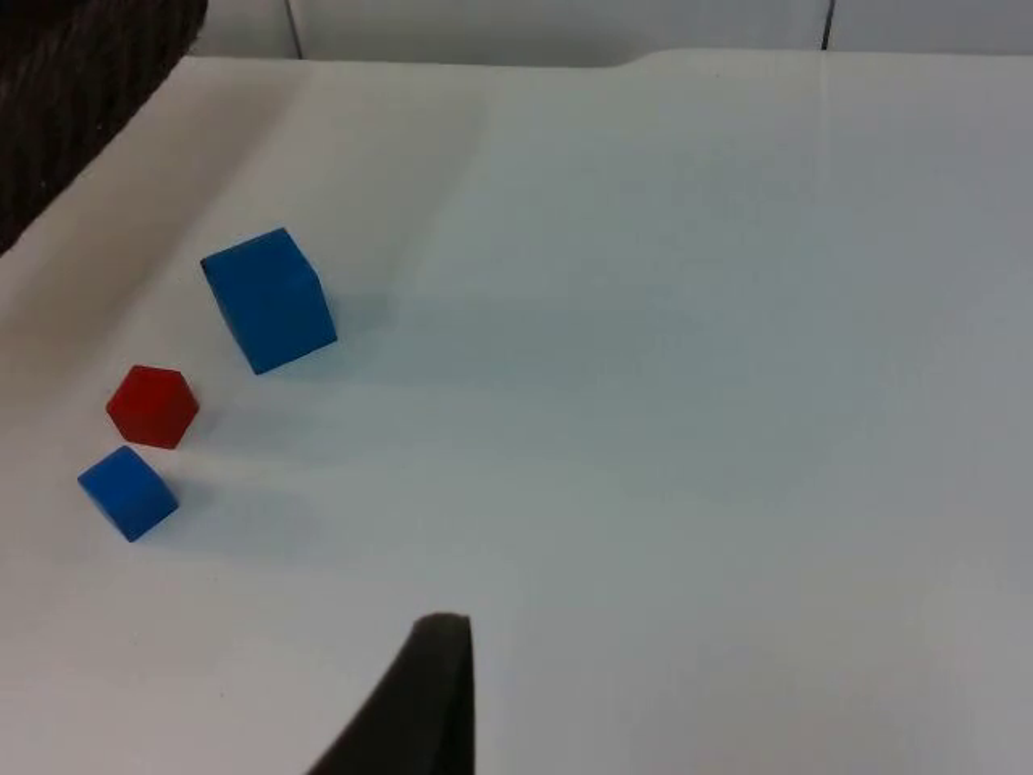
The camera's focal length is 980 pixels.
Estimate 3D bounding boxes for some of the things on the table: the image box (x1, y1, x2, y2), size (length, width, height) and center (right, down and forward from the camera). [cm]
1. small blue cube: [77, 446, 178, 542]; [3.3, 2.8, 2.7]; [-18.6, 5.3, 47.6] cm
2. red cube: [107, 365, 199, 449]; [3.4, 3.1, 2.9]; [-18.6, 1.4, 51.1] cm
3. small blue cube: [202, 229, 337, 375]; [5.2, 4.9, 5.0]; [-13.6, -4.4, 54.5] cm

